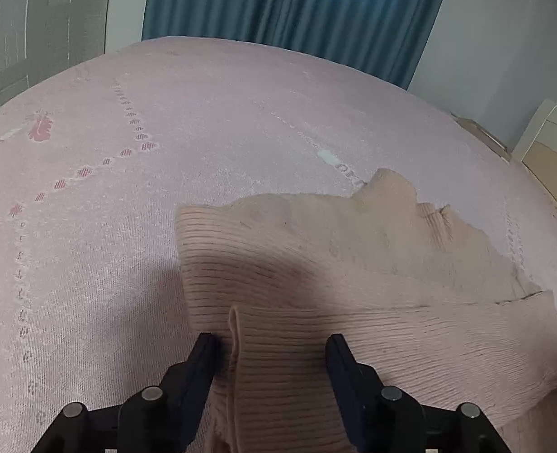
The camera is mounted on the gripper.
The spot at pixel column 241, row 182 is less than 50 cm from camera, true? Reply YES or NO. YES
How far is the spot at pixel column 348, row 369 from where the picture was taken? approx. 8.2 cm
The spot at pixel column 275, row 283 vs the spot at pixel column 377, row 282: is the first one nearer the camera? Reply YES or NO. YES
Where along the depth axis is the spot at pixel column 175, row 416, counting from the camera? approx. 5.9 cm
